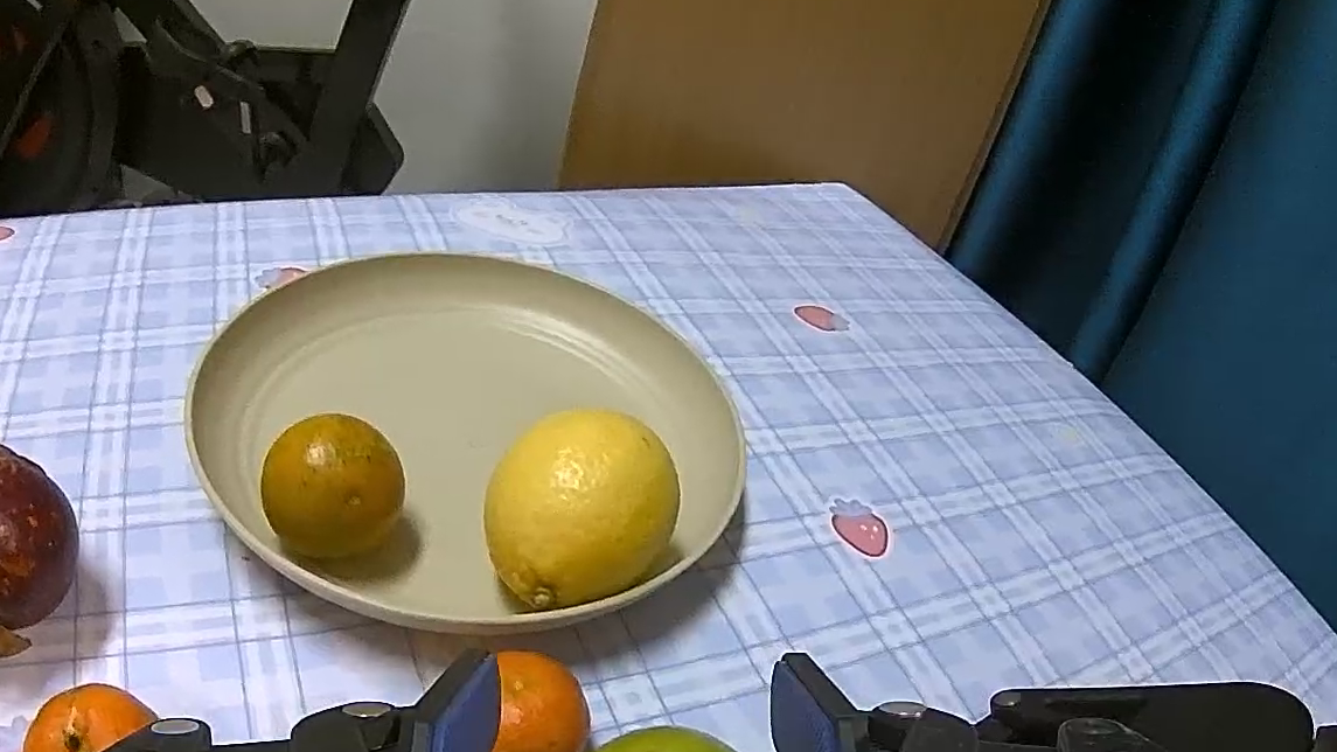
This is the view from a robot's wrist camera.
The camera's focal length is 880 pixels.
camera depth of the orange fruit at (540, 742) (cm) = 20.9
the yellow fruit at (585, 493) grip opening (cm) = 5.7
